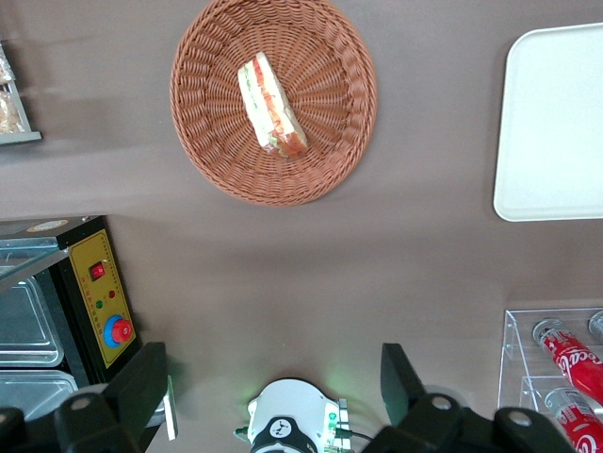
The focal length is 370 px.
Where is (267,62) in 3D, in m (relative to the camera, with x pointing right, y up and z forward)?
(-0.051, 0.233, 0.503)

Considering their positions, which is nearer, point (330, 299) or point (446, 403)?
point (446, 403)

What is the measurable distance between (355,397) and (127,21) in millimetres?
771

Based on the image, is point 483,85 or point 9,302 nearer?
point 483,85

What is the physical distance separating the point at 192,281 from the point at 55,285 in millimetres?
217

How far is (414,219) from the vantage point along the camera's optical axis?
0.59 m

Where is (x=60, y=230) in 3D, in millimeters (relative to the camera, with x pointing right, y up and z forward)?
(-385, 1, 574)

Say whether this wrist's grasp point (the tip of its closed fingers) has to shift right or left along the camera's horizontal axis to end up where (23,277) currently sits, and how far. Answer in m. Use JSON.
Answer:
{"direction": "left", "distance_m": 0.353}

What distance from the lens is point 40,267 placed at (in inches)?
19.86

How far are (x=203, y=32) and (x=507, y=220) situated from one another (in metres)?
0.53

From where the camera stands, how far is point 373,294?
65.0 centimetres

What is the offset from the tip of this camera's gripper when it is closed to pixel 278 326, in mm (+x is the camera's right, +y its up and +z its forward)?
(-37, -128, 534)

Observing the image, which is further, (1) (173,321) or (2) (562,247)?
(1) (173,321)

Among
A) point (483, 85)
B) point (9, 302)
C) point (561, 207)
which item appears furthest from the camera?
point (9, 302)

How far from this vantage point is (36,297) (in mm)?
599

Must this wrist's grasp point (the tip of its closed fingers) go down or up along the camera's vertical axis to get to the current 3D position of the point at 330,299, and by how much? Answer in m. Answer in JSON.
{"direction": "down", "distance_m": 0.071}

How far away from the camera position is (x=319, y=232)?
2.043ft

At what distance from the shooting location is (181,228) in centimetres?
65.3

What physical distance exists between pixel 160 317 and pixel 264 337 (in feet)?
0.69

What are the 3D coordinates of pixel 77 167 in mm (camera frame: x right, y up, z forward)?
(-397, 112, 637)

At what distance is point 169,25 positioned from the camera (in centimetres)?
54.1

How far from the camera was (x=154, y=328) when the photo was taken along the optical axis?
73.7 cm

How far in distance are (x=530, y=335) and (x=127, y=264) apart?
74.3cm

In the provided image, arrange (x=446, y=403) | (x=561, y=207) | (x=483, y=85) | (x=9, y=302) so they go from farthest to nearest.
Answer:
(x=9, y=302), (x=561, y=207), (x=483, y=85), (x=446, y=403)

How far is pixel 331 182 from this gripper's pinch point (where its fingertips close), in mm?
396

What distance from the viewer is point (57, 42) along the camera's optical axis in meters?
0.57

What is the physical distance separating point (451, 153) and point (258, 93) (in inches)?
11.79
